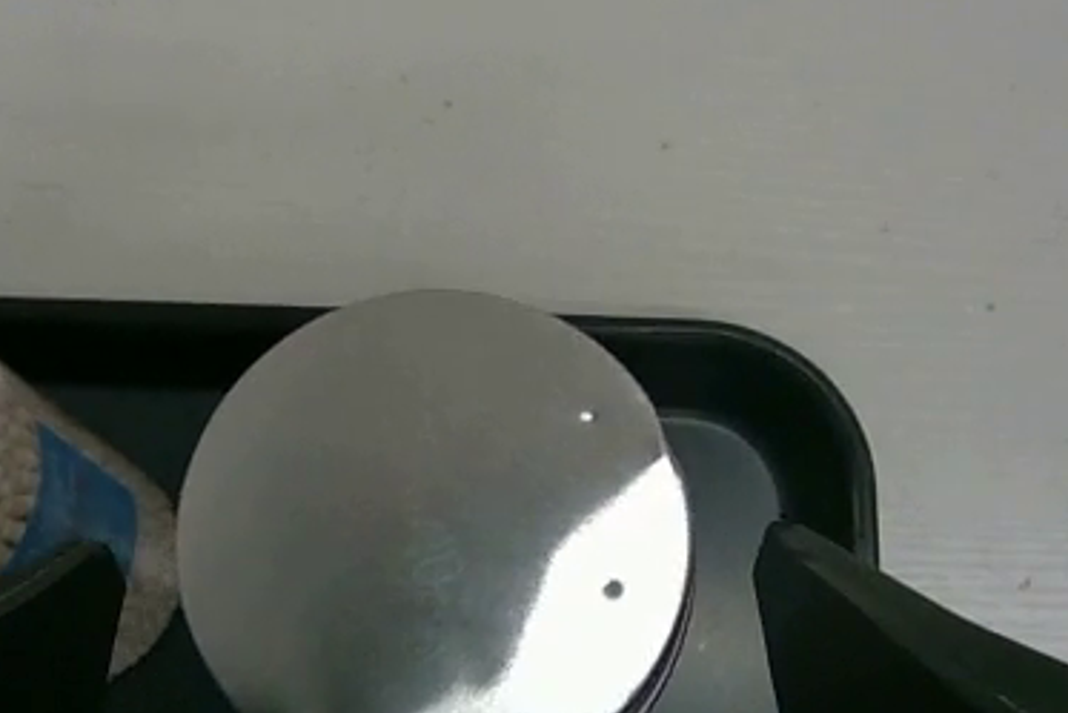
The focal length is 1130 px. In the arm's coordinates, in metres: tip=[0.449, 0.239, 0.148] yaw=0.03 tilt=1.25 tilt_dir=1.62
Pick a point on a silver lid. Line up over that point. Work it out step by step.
Silver lid: pixel (439, 511)
Going straight down, the gripper lands at: (433, 559)
Error right in the image ≈ 0.004 m
Error up in the image ≈ -0.002 m
Image right, in the arm's axes = (cos(yaw), sin(yaw)) = (cos(0.03), sin(0.03)) = (1.000, 0.030)
Image up, in the arm's axes = (-sin(yaw), cos(yaw)) = (-0.030, 1.000)
Move = error right * image right + error up * image up = 0.004 * (1.000, 0.030) + (-0.002) * (-0.030, 1.000) = (0.004, -0.002) m
Goal = tip + move = (0.449, 0.239) + (0.004, -0.002) = (0.453, 0.237) m
Distance to move = sqrt(0.004^2 + (-0.002)^2) = 0.004 m
Lined up before moving (within 0.02 m)? 0.004 < 0.02, so yes
